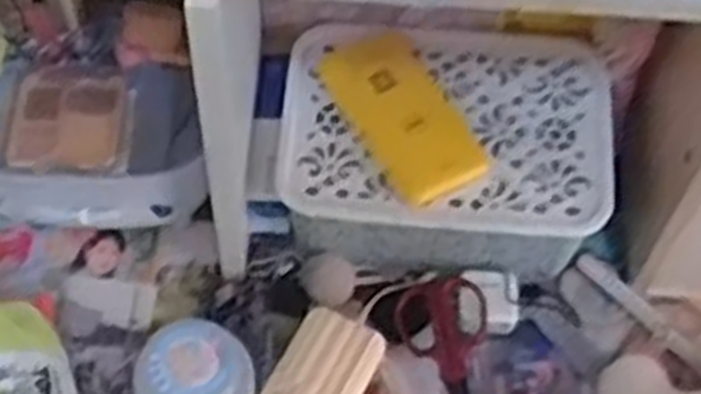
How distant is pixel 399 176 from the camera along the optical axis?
75.3 centimetres

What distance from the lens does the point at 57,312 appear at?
784 mm

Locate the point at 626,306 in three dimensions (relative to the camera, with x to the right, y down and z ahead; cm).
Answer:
(19.1, 7.7, 79.7)

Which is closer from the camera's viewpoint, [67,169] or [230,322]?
[67,169]

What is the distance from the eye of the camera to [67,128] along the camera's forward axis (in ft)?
2.386

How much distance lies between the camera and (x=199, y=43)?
59.5cm

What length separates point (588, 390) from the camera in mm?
762

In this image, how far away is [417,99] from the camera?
0.774 metres

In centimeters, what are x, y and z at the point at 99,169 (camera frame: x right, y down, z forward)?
(-16.4, -1.9, 71.4)

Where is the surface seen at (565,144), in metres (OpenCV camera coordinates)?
(0.142, -0.035, 0.767)

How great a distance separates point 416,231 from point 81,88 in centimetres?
24.6

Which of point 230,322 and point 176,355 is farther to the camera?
point 230,322

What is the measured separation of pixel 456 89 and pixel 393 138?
0.062 m

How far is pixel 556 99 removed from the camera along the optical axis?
778mm

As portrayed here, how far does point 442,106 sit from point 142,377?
0.275 meters

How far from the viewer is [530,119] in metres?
0.774

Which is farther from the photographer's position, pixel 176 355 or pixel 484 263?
pixel 484 263

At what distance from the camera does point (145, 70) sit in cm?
76.2

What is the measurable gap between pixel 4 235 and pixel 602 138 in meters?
0.435

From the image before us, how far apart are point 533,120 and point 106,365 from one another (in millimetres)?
344

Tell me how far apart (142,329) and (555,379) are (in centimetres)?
29.2
